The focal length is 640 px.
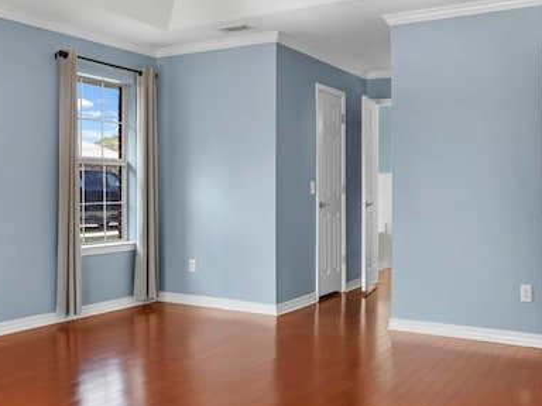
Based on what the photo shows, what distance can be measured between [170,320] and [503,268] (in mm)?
2677

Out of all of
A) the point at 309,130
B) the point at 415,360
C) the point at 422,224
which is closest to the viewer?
the point at 415,360

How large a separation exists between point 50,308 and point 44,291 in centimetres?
16

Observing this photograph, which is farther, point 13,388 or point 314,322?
point 314,322

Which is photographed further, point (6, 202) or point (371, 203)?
point (371, 203)

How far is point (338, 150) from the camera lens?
7120 mm

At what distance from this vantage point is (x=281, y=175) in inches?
235

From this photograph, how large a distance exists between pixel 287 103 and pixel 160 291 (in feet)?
7.37

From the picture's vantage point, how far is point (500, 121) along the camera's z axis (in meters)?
4.99

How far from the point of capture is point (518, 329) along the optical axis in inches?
194

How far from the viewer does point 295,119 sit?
6.21 metres

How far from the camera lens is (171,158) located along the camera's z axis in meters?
6.34

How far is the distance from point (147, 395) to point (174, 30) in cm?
333

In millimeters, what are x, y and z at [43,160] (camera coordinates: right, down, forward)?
(-1894, -356, 5147)

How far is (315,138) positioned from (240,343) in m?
2.57

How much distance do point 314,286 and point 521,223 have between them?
2.29 metres

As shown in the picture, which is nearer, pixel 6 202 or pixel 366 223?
pixel 6 202

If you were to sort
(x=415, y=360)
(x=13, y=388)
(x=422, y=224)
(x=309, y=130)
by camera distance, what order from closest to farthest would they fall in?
1. (x=13, y=388)
2. (x=415, y=360)
3. (x=422, y=224)
4. (x=309, y=130)

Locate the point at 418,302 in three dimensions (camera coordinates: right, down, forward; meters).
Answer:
(1.17, 0.79, 5.30)

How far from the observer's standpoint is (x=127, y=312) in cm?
580

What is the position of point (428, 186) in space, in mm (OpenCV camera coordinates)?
(1252, -135, 5283)

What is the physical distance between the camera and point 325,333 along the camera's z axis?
204 inches

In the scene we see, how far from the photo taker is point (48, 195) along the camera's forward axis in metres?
5.21
